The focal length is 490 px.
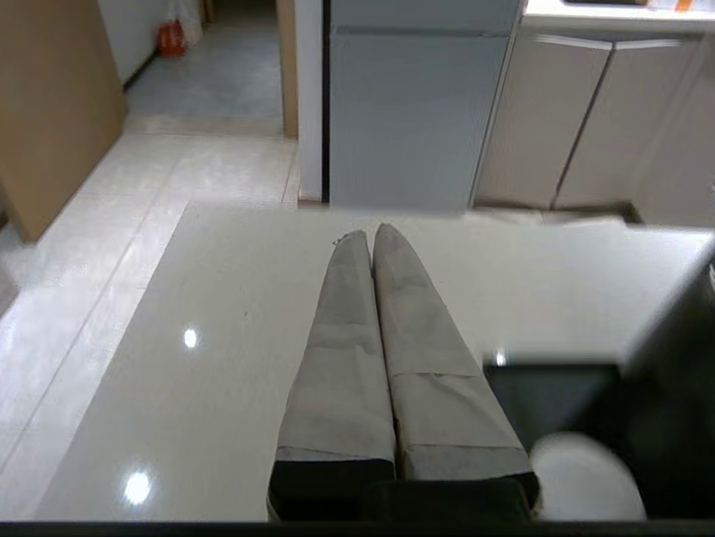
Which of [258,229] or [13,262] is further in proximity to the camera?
[13,262]

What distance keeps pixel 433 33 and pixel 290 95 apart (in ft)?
3.354

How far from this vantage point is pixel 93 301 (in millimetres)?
1672

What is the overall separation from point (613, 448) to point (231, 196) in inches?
78.11

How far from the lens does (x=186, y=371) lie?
545 mm

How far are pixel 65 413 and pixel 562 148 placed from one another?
6.522 feet

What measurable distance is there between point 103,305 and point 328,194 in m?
1.020

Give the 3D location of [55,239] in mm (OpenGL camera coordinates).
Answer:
(-1241, 118, -1899)

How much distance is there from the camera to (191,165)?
2.413 metres

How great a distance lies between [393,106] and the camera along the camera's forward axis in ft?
5.980

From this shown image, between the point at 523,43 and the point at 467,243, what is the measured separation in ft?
4.220

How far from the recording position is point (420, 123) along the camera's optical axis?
6.138 feet

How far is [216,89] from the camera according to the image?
313.4 centimetres

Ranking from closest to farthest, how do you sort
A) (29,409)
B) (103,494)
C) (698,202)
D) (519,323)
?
(103,494) < (519,323) < (29,409) < (698,202)

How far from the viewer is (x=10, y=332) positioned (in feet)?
5.068

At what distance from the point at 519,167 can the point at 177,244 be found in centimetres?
167.6

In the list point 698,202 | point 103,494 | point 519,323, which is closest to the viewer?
point 103,494

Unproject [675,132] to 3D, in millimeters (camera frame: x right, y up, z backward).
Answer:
(1206, 517, -1910)

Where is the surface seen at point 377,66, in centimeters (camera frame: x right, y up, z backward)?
(7.0, 71.4, -172.0)

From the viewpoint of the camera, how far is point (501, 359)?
581 millimetres

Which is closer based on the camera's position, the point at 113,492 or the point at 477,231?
the point at 113,492

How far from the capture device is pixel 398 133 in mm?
1905

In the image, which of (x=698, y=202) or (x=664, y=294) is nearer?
(x=664, y=294)
